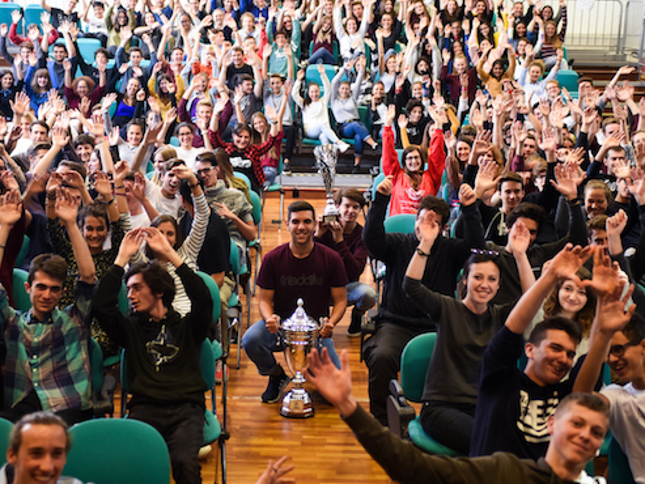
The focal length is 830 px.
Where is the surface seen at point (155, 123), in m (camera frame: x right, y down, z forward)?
(-1.29, -0.91, 6.31)

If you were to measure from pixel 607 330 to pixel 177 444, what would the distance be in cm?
161

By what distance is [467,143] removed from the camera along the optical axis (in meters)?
5.98

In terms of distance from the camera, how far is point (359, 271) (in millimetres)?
4889

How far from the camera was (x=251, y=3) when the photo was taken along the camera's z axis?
35.2 feet

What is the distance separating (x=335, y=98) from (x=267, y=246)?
2.45m

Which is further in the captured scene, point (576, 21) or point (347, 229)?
point (576, 21)

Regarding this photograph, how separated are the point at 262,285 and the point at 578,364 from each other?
69.7 inches

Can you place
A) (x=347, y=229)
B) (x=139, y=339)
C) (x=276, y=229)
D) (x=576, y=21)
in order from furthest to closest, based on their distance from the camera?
1. (x=576, y=21)
2. (x=276, y=229)
3. (x=347, y=229)
4. (x=139, y=339)

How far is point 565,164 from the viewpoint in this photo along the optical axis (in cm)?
430

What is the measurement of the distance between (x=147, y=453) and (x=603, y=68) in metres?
11.7

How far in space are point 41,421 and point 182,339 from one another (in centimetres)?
120

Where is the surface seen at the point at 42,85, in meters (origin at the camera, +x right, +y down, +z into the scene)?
(-2.95, -1.65, 8.60)

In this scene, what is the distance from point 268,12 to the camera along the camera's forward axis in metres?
10.5

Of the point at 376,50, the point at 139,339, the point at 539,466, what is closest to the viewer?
the point at 539,466

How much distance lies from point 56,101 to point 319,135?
302 cm

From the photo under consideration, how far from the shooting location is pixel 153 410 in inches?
130

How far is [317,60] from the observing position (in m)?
10.0

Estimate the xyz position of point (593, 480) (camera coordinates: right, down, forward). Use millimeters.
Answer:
(735, 647, 2305)

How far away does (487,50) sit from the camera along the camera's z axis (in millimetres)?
9349

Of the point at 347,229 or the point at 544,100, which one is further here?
the point at 544,100

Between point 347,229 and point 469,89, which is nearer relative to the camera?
point 347,229

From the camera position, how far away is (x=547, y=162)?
559cm
